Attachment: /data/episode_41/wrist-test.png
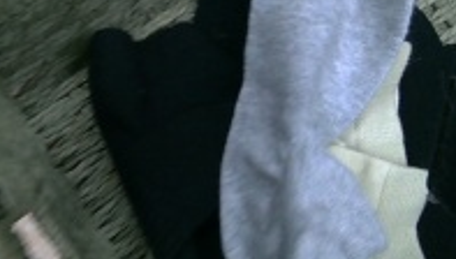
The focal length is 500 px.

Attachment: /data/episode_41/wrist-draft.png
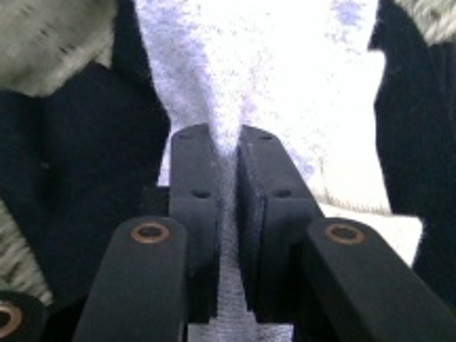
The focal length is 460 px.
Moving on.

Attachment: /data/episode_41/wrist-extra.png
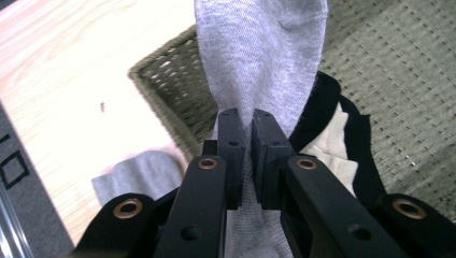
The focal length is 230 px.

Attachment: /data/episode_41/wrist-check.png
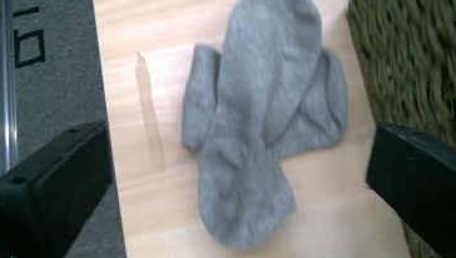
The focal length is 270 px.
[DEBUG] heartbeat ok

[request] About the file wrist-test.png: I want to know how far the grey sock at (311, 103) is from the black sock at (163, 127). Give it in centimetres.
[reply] 5.8
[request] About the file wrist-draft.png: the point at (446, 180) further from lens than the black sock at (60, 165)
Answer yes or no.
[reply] Yes.
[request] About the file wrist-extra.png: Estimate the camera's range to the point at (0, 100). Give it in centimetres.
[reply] 31.1
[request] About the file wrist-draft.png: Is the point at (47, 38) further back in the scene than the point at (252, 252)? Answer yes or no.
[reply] Yes.
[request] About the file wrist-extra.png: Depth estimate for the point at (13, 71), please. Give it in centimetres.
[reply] 31.8
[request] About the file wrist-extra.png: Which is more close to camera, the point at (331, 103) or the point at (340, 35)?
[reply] point at (331, 103)
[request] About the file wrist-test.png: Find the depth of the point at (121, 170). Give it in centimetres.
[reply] 19.9
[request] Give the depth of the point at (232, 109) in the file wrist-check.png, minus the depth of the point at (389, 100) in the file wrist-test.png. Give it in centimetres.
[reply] -2.9
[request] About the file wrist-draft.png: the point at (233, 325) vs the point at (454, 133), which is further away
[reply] point at (454, 133)
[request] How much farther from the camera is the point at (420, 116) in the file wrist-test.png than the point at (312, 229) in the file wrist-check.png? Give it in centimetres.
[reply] 4.6
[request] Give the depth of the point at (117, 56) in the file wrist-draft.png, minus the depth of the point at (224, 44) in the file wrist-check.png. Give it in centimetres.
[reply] -3.5
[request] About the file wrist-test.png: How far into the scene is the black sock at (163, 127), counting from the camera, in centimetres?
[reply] 19.7
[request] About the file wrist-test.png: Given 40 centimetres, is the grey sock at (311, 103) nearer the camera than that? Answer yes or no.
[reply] Yes.
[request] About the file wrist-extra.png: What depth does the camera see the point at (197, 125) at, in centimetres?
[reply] 27.8
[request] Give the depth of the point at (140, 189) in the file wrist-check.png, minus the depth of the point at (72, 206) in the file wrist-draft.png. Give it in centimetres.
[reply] 4.9
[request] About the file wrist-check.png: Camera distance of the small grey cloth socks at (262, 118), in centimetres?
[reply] 18.3
